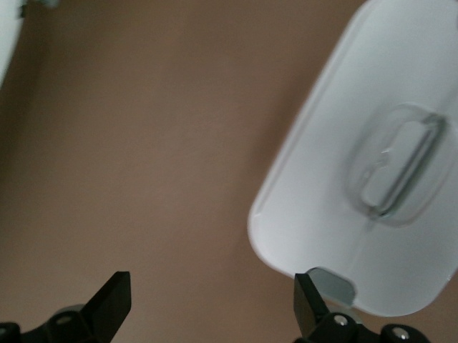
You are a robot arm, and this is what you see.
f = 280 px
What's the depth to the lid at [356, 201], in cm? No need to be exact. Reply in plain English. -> Roughly 30 cm from the viewpoint.
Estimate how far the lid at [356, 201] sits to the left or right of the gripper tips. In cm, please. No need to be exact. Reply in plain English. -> Just about 15 cm to the right.
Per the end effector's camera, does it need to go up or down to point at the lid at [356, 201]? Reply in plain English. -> Up, in its own frame.
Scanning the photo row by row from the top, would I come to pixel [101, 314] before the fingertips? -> No.
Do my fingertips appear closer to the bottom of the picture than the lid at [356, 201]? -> Yes.
